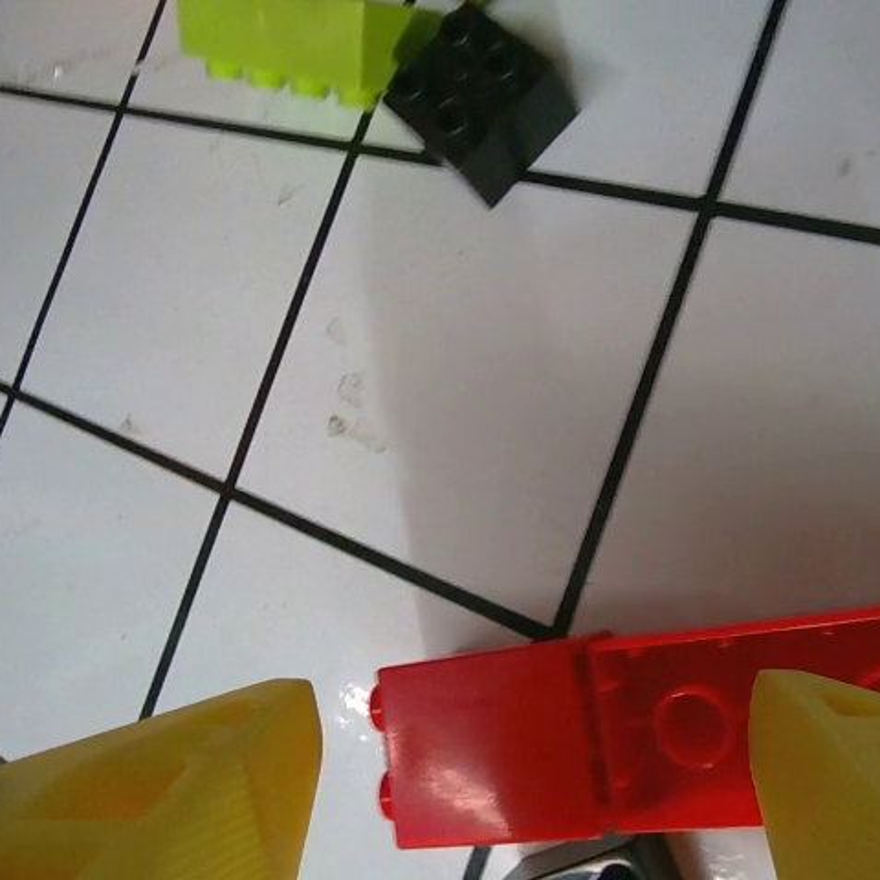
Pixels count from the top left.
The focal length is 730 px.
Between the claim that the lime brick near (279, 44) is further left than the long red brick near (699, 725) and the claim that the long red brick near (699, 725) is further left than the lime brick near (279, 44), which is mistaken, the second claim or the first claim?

the second claim

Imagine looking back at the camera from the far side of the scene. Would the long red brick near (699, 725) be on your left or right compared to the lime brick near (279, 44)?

left

